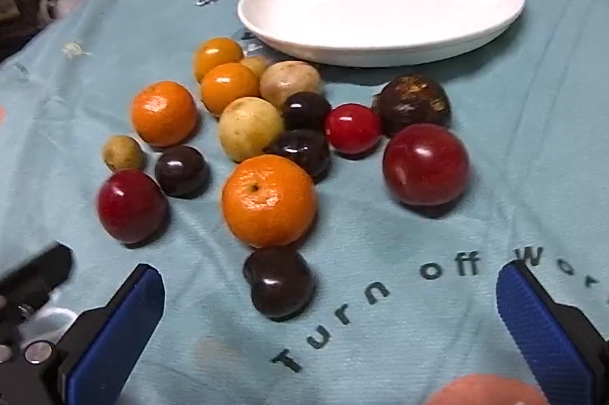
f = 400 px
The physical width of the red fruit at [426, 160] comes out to 4cm.
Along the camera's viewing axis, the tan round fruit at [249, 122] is 22cm out.
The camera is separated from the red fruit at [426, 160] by 17cm.
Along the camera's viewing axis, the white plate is 37cm out.
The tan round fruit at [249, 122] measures 4cm across.
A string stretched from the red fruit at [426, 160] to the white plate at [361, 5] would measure 25cm.
